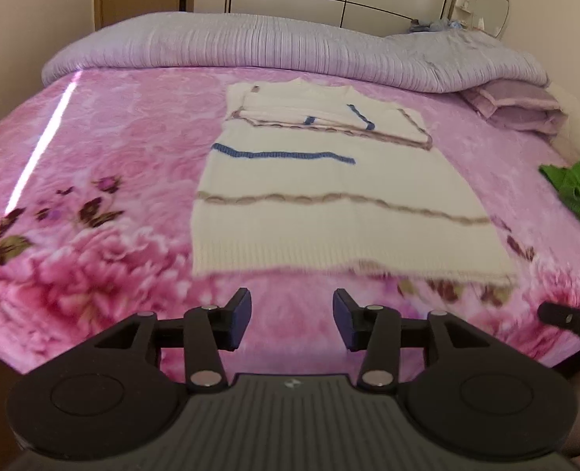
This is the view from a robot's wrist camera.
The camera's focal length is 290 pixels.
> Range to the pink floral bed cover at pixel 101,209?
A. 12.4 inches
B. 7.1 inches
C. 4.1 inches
A
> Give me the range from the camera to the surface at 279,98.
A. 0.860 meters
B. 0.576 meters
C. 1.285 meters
B
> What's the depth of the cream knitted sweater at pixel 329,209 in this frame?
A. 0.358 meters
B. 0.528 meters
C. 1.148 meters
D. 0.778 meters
A
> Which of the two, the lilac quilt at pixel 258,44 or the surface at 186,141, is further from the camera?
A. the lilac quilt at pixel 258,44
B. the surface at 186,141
A
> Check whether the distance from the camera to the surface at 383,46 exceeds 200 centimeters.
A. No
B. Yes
A
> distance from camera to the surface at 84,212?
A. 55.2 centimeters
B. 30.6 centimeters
B
